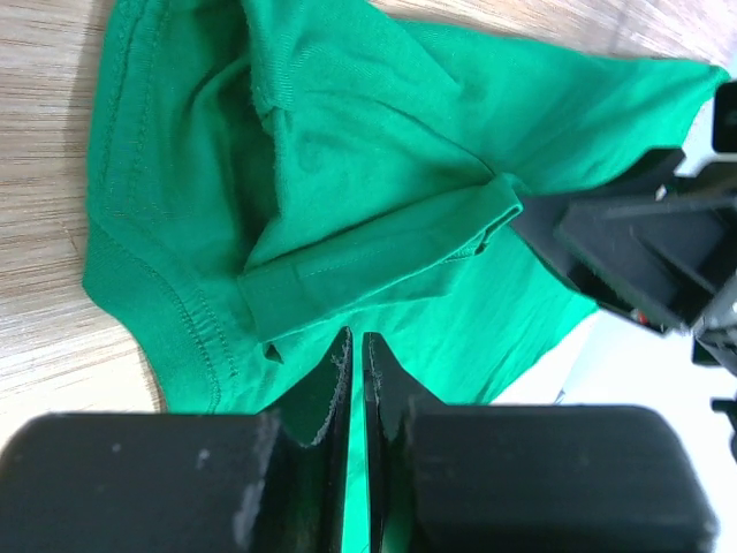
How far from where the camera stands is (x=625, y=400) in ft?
2.499

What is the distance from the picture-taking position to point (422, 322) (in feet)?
0.888

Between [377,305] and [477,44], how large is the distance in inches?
4.86

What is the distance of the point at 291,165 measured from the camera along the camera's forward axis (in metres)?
0.132

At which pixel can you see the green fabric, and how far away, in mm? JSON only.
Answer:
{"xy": [380, 138], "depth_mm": 164}

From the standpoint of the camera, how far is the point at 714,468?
682mm

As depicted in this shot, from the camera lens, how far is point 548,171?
0.279 m

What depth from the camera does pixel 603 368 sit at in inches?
30.27

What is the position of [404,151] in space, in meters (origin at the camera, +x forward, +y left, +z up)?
(0.176, -0.014, 0.050)

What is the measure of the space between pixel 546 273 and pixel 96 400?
1.166 ft

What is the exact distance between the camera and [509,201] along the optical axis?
207 mm

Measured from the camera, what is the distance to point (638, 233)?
202mm

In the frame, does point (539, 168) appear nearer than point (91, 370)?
No

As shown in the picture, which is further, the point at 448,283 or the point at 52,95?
the point at 448,283

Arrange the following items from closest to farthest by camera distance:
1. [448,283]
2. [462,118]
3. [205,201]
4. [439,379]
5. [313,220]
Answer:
[205,201] → [313,220] → [462,118] → [448,283] → [439,379]

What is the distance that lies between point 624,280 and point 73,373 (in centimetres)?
21.7

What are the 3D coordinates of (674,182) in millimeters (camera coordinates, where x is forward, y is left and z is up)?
(255, -173, 55)

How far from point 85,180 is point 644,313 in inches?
9.17
